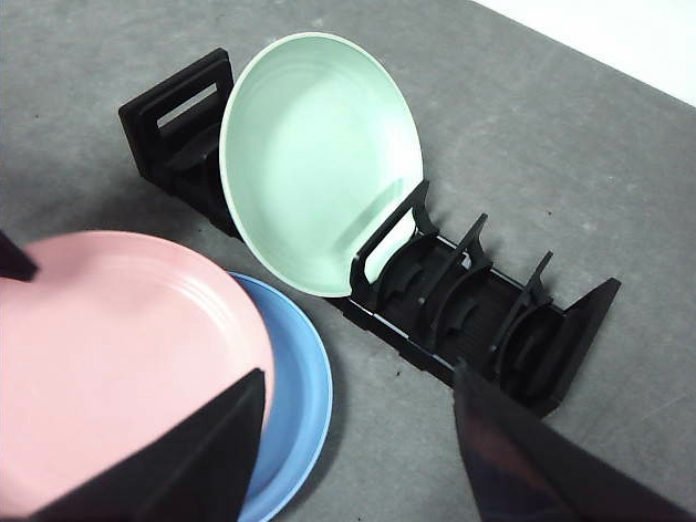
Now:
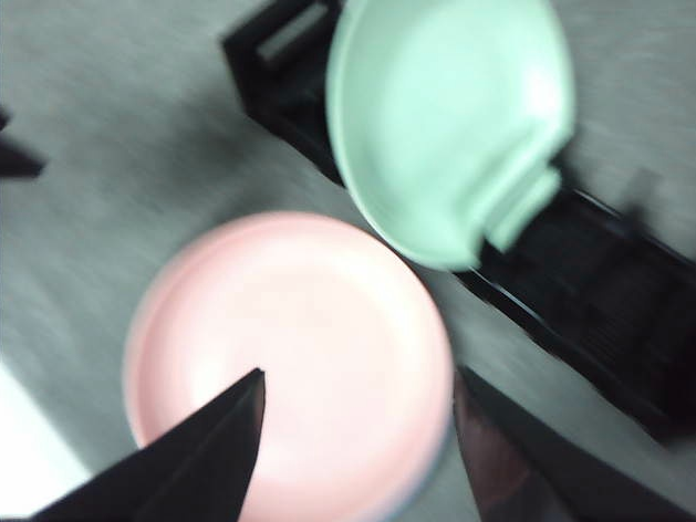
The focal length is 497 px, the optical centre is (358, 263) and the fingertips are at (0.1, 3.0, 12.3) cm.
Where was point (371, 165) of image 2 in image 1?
[260, 214]
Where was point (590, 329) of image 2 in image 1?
[445, 341]
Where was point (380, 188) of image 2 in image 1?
[269, 234]
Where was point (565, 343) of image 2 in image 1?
[426, 353]
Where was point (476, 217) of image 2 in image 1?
[352, 255]
